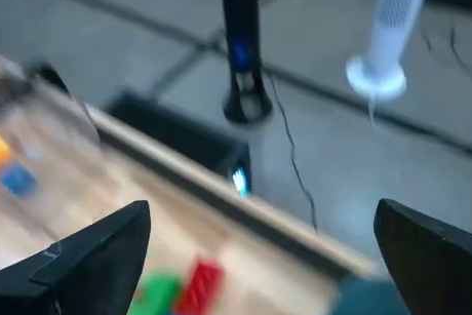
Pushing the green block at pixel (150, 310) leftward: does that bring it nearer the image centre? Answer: no
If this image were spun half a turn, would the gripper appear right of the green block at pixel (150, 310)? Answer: no
